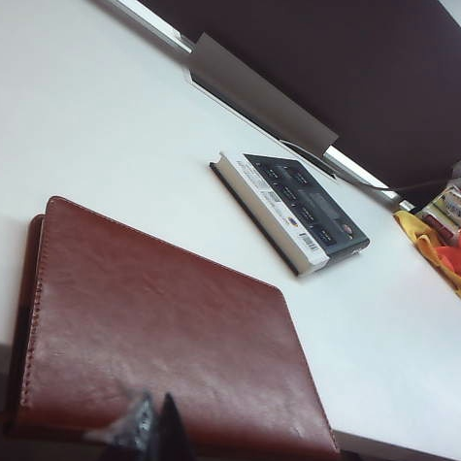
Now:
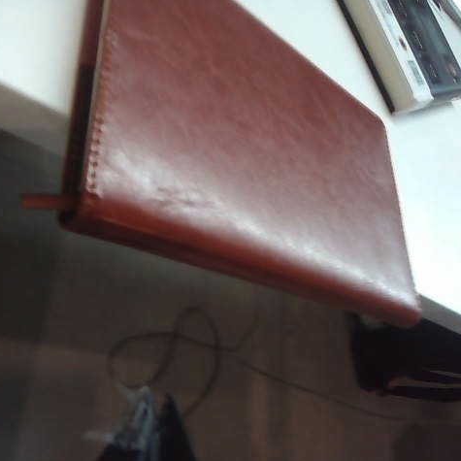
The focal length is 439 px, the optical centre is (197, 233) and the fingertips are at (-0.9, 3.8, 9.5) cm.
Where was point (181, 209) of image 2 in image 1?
[100, 403]
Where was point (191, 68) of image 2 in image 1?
[104, 292]
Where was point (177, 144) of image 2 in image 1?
[94, 352]
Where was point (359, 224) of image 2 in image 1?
[269, 382]
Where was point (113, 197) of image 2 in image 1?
[42, 406]
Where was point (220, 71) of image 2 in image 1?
[128, 288]
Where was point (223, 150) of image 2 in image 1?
[134, 347]
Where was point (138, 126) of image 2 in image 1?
[62, 347]
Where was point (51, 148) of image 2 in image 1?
out of view
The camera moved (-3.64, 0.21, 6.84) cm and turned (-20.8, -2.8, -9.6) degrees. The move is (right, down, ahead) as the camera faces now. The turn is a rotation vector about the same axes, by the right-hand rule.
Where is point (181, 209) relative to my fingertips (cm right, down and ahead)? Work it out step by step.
Match in image 1: (100, 403)
Lens distortion: small
Corrected for the turn = (100, 403) rotated by (20.8, 2.8, 9.6) degrees = (115, 221)
Parallax in x = 115 - 181 = -66 px
Pixels from centre = 115 - 197 = -82 px
Depth = (focal length * move right - pixels from centre * move ahead) / parallax = (439 * (-3.64) - (-82) * 6.84) / (-66) = (-1597.96 - (-560.88)) / (-66) = -1037.08 / (-66) = 15.7 cm
Right of the camera = (x - centre x) * depth / focal length = (181 - 197) * 15.7 / 439 = -0.6 cm
Down from the camera = (y - centre y) * depth / focal length = (209 - 233) * 15.7 / 439 = -0.9 cm
From the fingertips = (right, down, depth) - fingertips = (-0.6, -0.9, 15.7) - (-0.9, 3.8, 9.5) = (0.3, -4.7, 6.2) cm
Would the fingertips close on that exact spot? no
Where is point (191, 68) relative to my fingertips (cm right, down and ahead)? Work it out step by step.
Match in image 1: (104, 292)
Lens distortion: small
Corrected for the turn = (104, 292) rotated by (20.8, 2.8, 9.6) degrees = (129, 116)
Parallax in x = 129 - 191 = -62 px
Pixels from centre = 129 - 197 = -68 px
Depth = (focal length * move right - pixels from centre * move ahead) / parallax = (439 * (-3.64) - (-68) * 6.84) / (-62) = (-1597.96 - (-465.12)) / (-62) = -1132.84 / (-62) = 18.3 cm
Right of the camera = (x - centre x) * depth / focal length = (191 - 197) * 18.3 / 439 = -0.3 cm
Down from the camera = (y - centre y) * depth / focal length = (68 - 233) * 18.3 / 439 = -6.9 cm
From the fingertips = (right, down, depth) - fingertips = (-0.3, -6.9, 18.3) - (-0.9, 3.8, 9.5) = (0.6, -10.7, 8.8) cm
Would the fingertips close on that exact spot? no
